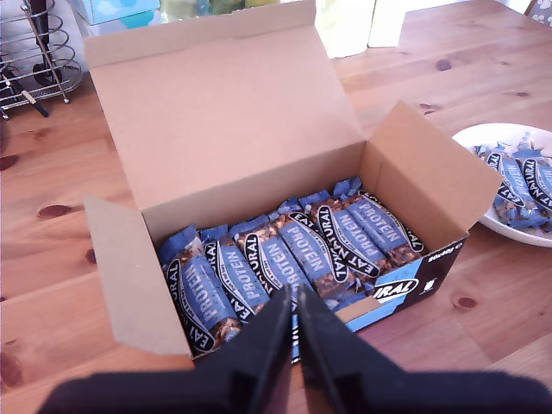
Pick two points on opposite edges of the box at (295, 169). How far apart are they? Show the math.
Real span ~ 30.6 cm
Edges: (85, 199), (460, 147)
Span in pixels = sqrt((460 - 85)**2 + (199 - 147)**2) = 379 px
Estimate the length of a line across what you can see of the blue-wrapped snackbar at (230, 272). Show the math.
Real span ~ 2.9 cm
Edges: (219, 279), (248, 263)
Span in pixels = sqrt((248 - 219)**2 + (279 - 263)**2) = 33 px
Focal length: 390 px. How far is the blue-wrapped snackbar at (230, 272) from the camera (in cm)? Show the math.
Depth = focal length * real span / span in pixels = 390 * 2.9 / 33 = 34.3 cm
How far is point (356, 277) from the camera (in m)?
0.343
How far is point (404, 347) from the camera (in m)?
0.344
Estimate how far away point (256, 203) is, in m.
0.386
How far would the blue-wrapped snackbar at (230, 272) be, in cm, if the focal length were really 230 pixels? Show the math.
Depth = focal length * real span / span in pixels = 230 * 2.9 / 33 = 20.2 cm
